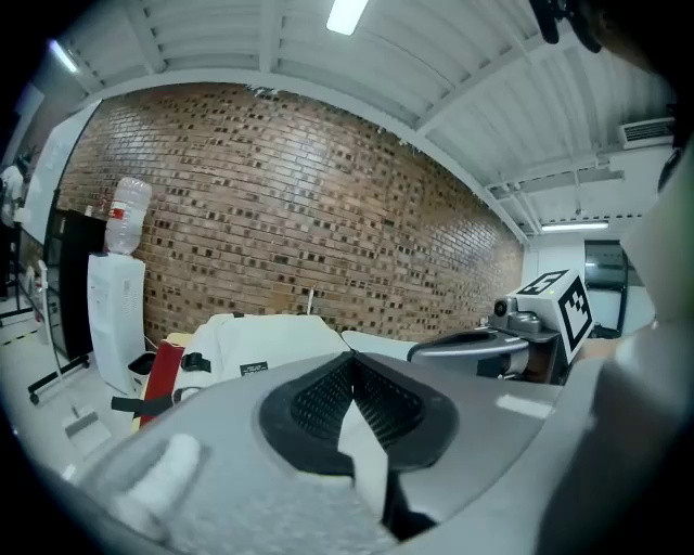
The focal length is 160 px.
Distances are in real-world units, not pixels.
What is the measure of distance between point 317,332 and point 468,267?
6.516 ft

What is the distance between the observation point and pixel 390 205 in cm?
127.2

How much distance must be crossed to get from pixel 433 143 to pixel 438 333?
82.97 inches

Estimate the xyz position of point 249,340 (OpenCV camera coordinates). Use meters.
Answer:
(-0.175, 0.120, 0.251)

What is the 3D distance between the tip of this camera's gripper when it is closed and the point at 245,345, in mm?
232

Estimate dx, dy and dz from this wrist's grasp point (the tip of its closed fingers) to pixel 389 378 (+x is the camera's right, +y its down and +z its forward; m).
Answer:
(0.012, -0.001, -0.039)

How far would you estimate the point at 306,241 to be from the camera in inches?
41.96

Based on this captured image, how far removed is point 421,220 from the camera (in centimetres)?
138.8

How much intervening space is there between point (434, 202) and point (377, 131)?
857mm

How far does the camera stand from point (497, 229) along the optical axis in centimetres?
193.0

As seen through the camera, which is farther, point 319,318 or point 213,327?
point 319,318

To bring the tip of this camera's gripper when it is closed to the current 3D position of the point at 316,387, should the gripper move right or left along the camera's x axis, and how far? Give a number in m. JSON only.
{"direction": "left", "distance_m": 0.024}

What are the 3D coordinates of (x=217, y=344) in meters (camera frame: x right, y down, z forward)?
(-0.243, 0.132, 0.240)

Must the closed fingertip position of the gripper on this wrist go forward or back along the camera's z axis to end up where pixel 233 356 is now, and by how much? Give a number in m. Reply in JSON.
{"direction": "forward", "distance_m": 0.096}

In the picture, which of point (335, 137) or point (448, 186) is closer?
point (335, 137)

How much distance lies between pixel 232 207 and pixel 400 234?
1260mm

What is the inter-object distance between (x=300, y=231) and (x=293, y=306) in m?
0.51

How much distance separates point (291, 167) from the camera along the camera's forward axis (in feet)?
3.25

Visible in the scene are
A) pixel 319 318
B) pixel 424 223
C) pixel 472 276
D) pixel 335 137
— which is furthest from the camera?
pixel 472 276

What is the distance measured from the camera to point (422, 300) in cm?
143.0

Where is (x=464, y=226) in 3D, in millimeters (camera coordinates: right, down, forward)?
(1322, -539, 1622)

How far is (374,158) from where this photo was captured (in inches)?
47.47

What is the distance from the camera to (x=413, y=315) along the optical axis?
4.606 ft

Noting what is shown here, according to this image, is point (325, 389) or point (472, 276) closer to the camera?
point (325, 389)

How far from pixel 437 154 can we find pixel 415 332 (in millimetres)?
1913

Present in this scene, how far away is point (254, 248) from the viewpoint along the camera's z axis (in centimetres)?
95.4

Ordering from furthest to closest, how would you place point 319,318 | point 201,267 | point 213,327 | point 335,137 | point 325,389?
point 335,137, point 201,267, point 319,318, point 213,327, point 325,389
